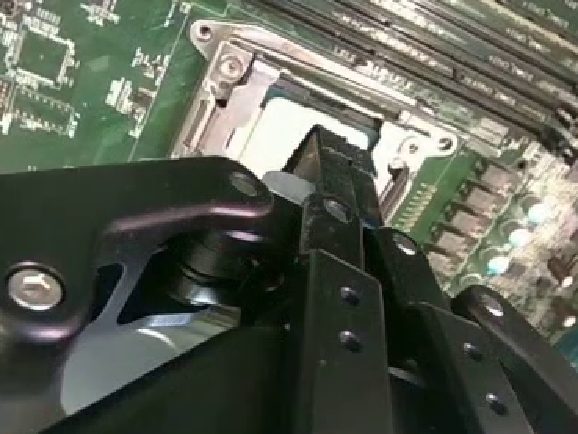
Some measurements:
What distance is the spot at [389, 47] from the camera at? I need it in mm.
208 millimetres
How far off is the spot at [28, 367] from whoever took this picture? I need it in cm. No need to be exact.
7 centimetres
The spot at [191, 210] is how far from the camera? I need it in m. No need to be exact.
0.10 metres
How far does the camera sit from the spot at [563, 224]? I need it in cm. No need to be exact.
25 centimetres
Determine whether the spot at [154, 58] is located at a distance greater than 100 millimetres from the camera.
yes
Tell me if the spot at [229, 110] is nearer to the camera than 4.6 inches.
no
